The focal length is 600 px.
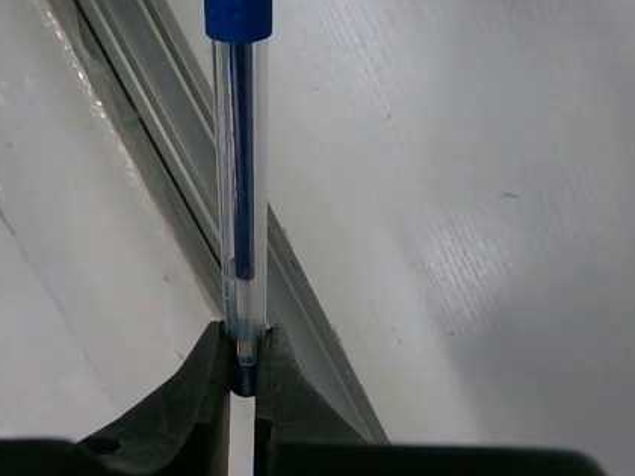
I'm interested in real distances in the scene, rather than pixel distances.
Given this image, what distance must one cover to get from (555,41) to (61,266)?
0.324 metres

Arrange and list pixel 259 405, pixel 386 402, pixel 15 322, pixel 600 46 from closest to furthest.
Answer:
pixel 259 405, pixel 600 46, pixel 386 402, pixel 15 322

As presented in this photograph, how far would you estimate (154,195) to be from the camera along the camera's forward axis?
1.092ft

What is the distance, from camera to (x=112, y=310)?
0.381 m

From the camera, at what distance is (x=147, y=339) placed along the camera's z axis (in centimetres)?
37.6

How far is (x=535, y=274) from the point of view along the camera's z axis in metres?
0.252

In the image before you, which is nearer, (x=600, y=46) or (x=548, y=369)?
(x=600, y=46)

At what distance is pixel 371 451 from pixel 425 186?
232 mm

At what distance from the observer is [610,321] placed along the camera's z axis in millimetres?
246

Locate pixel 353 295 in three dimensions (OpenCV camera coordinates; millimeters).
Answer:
(17, 29, 298)

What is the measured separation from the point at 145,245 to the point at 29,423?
0.284 m

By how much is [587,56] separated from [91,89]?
244 millimetres

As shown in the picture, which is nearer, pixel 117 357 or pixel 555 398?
pixel 555 398

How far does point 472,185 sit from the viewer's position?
0.249m

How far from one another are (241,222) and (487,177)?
0.156m

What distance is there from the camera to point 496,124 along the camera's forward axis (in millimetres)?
236

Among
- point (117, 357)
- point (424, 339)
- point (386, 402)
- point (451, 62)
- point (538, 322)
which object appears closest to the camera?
point (451, 62)

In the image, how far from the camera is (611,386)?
25.6cm

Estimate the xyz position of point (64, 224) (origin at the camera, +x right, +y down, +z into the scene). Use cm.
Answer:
(-16.3, -0.9, 37.0)

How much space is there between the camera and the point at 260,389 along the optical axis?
0.099 metres

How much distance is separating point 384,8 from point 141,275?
21.0cm

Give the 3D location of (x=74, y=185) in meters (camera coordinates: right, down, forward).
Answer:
(-0.147, -0.032, 0.350)

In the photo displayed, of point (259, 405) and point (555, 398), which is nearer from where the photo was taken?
point (259, 405)
